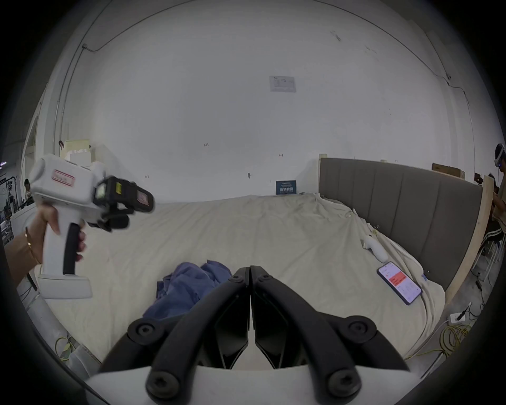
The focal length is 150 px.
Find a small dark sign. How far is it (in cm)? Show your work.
Position in the image: (283, 187)
Opposite edges: (276, 187), (296, 187)
Span in pixels = 296 − 276 = 20 px
Actual span ≈ 17.4 cm
Depth = focal length × actual span / span in pixels = 150 × 17.4 / 20 = 130.5 cm
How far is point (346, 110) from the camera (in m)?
1.043
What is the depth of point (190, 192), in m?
1.245
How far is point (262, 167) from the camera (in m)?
1.202
